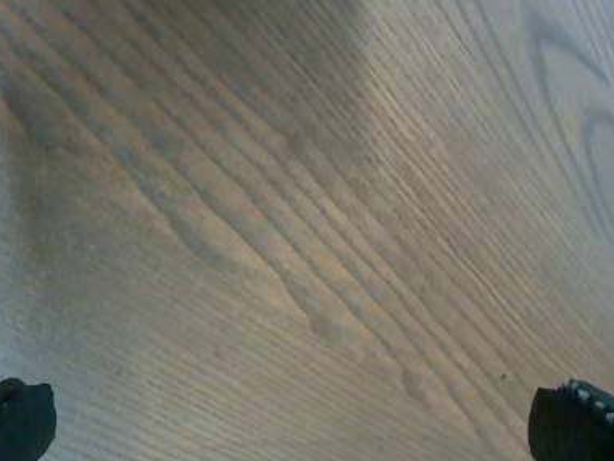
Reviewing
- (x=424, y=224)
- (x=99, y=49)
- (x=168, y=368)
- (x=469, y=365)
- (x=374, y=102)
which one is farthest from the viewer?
(x=469, y=365)

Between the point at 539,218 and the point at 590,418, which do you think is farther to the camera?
the point at 539,218

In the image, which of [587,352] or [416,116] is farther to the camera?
[587,352]

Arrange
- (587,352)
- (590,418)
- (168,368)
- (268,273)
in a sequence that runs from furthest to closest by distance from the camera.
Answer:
(587,352) → (268,273) → (168,368) → (590,418)

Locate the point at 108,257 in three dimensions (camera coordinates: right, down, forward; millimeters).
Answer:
(-82, 11, 215)

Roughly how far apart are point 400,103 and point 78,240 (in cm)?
18.3

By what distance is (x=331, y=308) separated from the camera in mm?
284

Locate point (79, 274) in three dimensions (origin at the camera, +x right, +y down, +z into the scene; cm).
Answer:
(-9.2, 1.8, 20.9)

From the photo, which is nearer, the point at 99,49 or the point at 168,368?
the point at 99,49

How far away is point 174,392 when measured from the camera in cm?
23.9

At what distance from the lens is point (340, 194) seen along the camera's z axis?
0.909 feet

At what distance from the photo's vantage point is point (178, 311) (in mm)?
235

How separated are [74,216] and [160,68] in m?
0.070

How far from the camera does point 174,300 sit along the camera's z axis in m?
0.233

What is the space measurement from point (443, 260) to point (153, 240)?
184mm

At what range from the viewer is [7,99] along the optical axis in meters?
0.187

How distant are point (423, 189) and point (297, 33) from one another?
0.118 metres

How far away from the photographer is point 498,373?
1.234 feet

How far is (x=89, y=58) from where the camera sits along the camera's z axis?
0.659 feet

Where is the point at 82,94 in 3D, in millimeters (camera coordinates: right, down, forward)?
(-87, -53, 201)

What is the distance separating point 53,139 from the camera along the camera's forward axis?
0.198m

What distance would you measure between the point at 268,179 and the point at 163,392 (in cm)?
10.9

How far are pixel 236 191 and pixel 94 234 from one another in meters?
0.066
